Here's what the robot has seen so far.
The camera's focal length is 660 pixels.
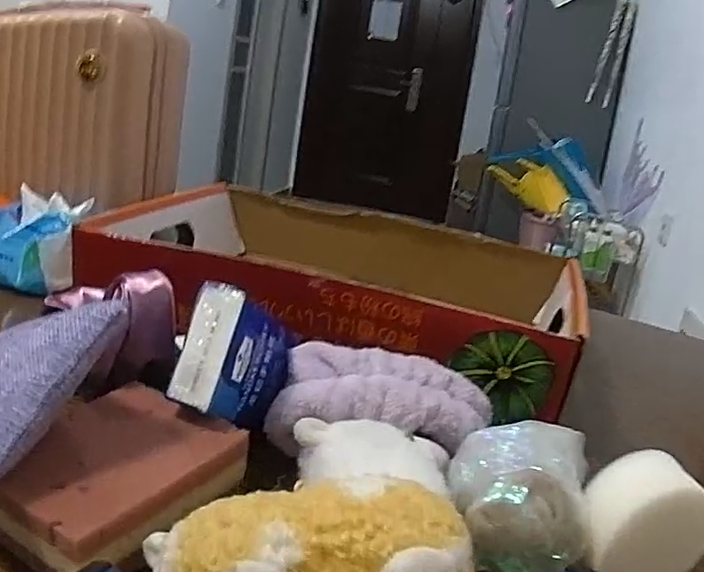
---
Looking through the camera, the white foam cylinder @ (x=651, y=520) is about 22 cm away.
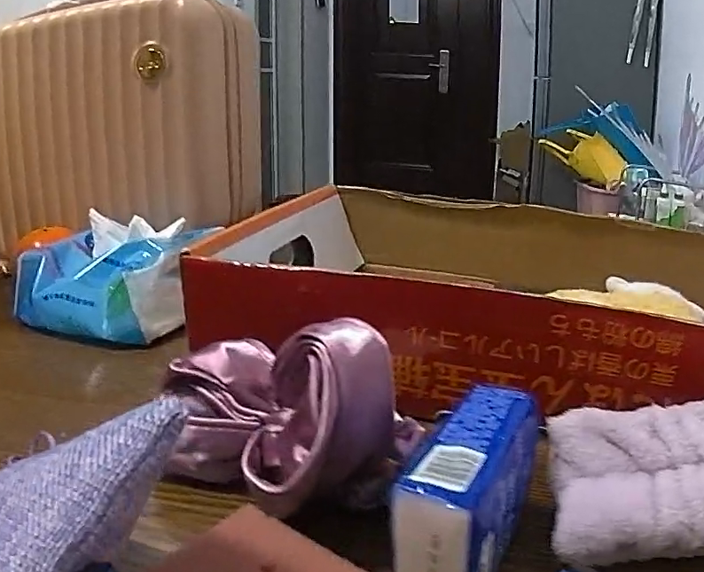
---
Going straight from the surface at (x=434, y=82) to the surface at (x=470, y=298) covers 441 cm.
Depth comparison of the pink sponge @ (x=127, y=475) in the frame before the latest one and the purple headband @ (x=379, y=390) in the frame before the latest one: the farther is the purple headband.
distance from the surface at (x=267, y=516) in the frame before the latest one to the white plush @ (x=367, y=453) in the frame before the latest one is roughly 6 cm
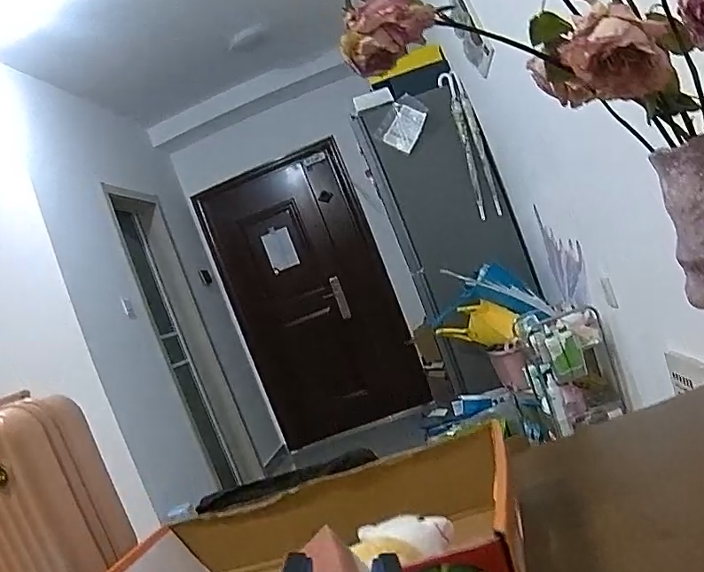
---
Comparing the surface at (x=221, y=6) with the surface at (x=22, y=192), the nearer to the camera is the surface at (x=22, y=192).
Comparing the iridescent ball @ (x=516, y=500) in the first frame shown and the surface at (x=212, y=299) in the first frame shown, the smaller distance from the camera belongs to the iridescent ball @ (x=516, y=500) in the first frame shown.
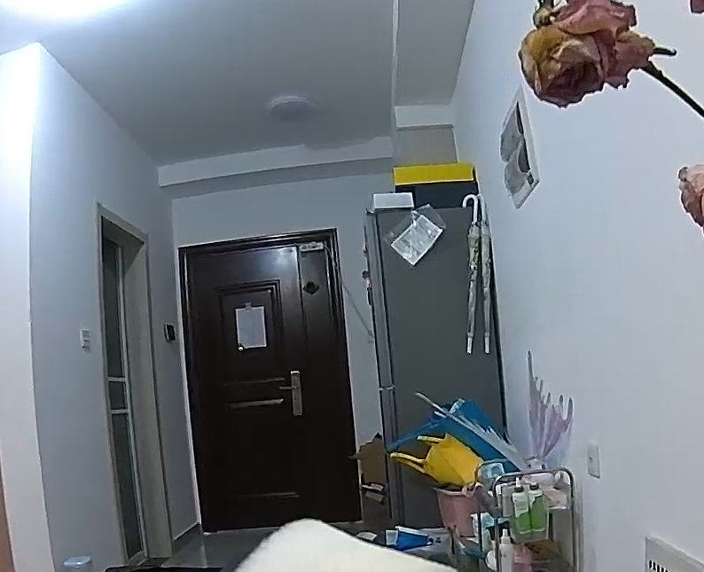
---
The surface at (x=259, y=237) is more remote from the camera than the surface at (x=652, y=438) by 341 cm.
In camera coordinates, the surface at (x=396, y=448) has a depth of 270 cm.
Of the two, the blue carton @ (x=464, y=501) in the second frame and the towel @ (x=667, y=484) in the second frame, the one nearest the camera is the blue carton.
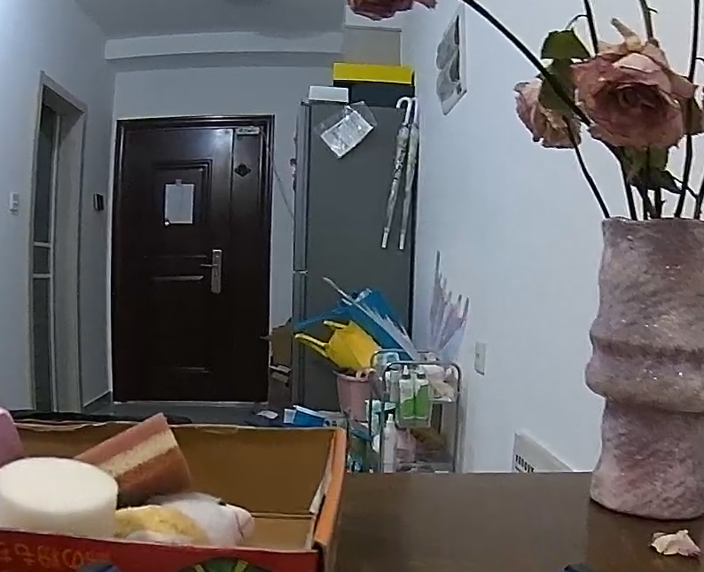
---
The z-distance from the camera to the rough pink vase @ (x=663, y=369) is 45 cm.
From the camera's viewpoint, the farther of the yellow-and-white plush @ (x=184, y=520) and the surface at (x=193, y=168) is the surface at (x=193, y=168).
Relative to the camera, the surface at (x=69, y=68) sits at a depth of 361 cm.
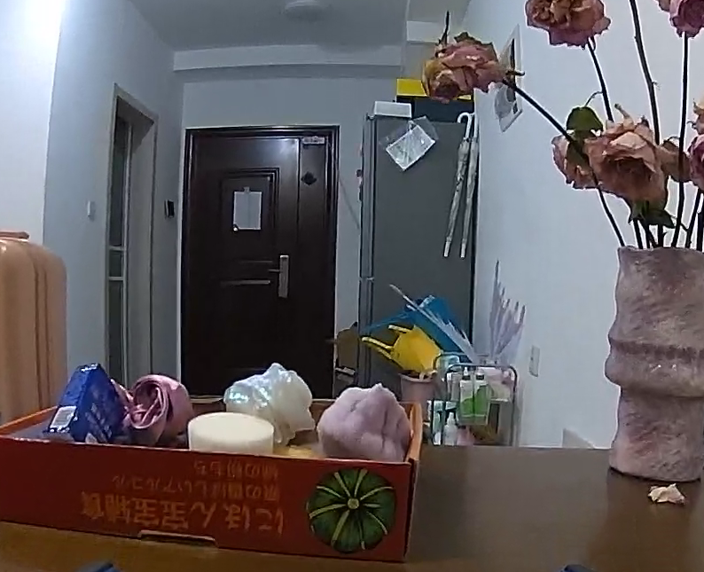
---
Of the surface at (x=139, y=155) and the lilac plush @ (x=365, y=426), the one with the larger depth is the surface at (x=139, y=155).
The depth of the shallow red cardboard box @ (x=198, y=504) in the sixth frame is 41 cm.
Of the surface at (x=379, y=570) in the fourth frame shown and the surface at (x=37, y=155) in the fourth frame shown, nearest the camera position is the surface at (x=379, y=570) in the fourth frame shown.
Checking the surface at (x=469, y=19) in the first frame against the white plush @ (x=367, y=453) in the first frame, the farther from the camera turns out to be the surface at (x=469, y=19) in the first frame.
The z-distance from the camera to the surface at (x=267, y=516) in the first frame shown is 18 cm.
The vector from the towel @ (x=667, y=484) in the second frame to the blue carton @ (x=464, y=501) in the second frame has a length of 8 cm.
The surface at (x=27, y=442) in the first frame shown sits 20 cm from the camera.
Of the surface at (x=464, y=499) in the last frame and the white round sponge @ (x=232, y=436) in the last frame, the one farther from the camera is the surface at (x=464, y=499) in the last frame.
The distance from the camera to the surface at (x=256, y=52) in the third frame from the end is 320 cm.
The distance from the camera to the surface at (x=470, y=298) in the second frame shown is 27 cm.
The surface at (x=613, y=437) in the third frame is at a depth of 57 cm.
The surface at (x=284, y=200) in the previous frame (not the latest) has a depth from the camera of 461 cm.
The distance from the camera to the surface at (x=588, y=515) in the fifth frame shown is 47 cm.
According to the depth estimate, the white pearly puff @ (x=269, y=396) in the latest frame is 47 cm from the camera.
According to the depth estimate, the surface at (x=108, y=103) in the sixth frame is 342 cm from the camera.
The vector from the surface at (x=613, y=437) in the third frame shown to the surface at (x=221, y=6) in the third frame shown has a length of 336 cm.
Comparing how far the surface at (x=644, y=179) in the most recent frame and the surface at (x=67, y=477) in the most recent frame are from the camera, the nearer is the surface at (x=67, y=477) in the most recent frame.
